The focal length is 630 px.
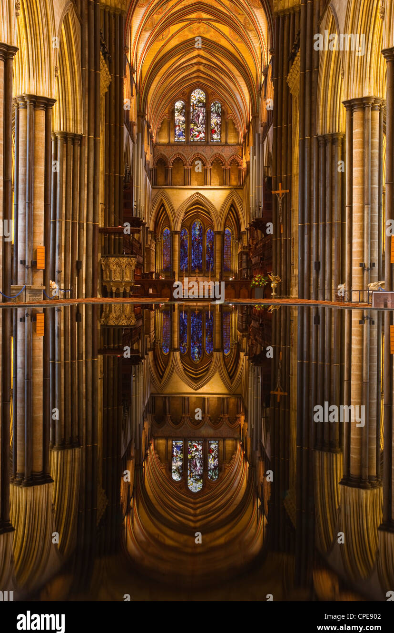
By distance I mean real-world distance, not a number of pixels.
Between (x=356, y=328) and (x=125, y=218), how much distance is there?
22.3 metres

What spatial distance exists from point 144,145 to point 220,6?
9339 mm

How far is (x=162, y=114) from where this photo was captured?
1867 inches

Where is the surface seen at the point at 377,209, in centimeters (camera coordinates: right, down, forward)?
(470, -279, 1627)

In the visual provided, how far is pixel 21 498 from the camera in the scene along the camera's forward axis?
79.9 inches

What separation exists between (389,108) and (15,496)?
11.8 meters

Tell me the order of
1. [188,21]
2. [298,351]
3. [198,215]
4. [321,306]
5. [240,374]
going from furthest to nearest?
[198,215] → [188,21] → [321,306] → [298,351] → [240,374]

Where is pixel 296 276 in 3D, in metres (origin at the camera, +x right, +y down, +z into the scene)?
(3.69, -1.50, 23.25)

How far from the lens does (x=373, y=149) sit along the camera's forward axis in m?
16.4

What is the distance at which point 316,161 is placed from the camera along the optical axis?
1999 centimetres

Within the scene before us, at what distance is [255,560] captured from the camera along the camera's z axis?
1.53 m

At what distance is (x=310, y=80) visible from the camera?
66.1ft

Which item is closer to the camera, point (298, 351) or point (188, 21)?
point (298, 351)

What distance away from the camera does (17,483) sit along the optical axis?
2189 millimetres

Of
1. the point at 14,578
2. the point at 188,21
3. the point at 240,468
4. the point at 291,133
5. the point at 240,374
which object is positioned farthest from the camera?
the point at 188,21

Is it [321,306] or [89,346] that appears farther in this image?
[321,306]

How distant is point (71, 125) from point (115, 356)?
48.1ft

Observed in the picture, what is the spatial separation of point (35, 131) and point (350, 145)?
27.1 ft

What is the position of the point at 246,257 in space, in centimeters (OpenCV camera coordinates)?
(348, -417, 4419)

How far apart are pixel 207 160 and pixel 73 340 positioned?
41911mm

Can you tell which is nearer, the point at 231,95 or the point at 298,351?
the point at 298,351

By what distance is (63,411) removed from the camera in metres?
3.49

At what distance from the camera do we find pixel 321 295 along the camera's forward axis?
19.6 m
